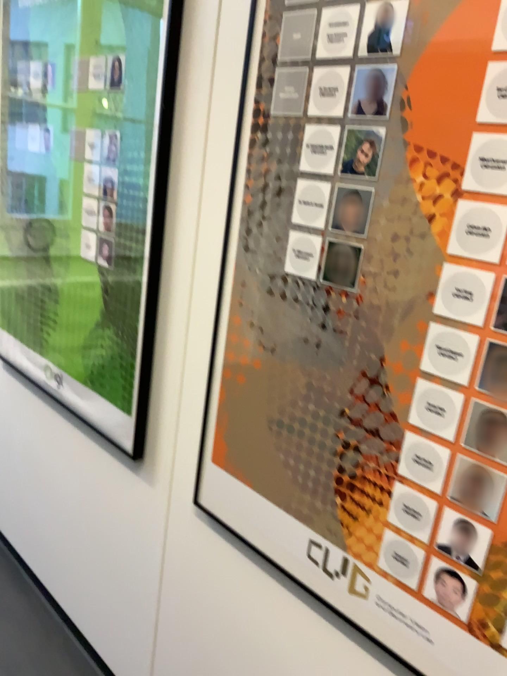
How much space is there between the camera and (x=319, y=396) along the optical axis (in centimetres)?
100

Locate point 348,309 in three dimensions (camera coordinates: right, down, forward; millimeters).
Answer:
(159, -36, 935)

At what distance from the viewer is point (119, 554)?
5.30 ft

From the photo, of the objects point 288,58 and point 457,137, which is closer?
point 457,137

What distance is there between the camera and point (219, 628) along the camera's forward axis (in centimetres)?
132

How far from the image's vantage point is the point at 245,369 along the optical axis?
3.70ft

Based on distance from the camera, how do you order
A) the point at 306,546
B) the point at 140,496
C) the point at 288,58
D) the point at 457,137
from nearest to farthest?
the point at 457,137 → the point at 288,58 → the point at 306,546 → the point at 140,496

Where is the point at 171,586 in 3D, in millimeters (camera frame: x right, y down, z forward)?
(-205, 648, 1435)

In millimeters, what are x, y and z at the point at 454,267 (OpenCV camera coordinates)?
(284, -90, 796)

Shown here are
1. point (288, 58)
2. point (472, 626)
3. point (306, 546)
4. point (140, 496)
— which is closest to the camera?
point (472, 626)

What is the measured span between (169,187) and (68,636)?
1540 millimetres

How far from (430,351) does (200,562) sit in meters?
0.82

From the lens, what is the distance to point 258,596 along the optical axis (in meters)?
1.21

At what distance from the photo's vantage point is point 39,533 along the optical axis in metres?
2.02

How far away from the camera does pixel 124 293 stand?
141 cm

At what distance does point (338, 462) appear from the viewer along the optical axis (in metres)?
0.98

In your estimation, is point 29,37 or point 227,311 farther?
point 29,37

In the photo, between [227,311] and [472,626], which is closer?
[472,626]

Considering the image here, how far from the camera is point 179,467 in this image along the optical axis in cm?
135

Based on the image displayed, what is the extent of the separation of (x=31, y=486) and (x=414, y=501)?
1.57 meters

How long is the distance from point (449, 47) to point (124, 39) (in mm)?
806

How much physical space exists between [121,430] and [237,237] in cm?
67

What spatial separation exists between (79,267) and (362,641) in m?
1.13
